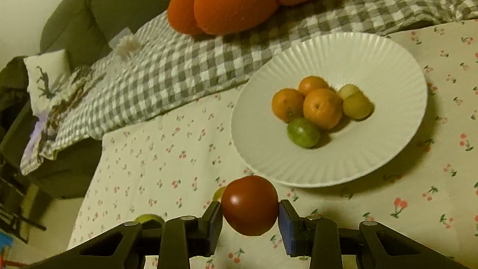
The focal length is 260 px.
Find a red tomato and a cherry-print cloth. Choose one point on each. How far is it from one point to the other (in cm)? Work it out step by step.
Red tomato: at (249, 199), depth ≈ 13.3 cm
Cherry-print cloth: at (454, 191), depth ≈ 16.7 cm
Offset in the image plane ≈ 17.2 cm
Depth offset = 16.7 - 13.3 = 3.4 cm
Total distance = √(offset in the image plane² + depth offset²) = √(17.2² + 3.4²) = 17.5 cm
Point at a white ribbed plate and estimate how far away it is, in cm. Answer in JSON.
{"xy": [373, 62], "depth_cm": 26.3}
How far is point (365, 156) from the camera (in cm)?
20.2
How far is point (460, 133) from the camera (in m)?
0.19
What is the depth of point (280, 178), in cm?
22.0
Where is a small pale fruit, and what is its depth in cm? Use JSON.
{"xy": [357, 106], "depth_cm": 24.0}
